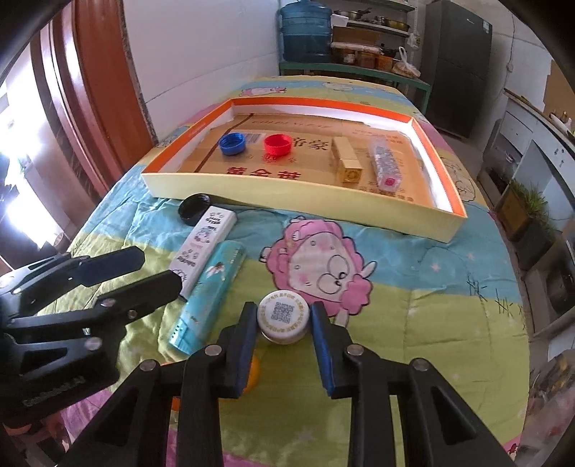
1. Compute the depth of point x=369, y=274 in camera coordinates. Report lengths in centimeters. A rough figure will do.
14 centimeters or so.
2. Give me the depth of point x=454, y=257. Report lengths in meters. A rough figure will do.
It's about 0.14 meters away.
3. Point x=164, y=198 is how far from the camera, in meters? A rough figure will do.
It's roughly 0.20 meters from the lens.
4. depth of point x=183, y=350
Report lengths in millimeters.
107 millimeters or so.
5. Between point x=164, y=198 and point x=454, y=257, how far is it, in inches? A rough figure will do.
Somewhere around 11 inches.
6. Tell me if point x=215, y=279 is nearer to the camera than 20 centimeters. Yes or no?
Yes.
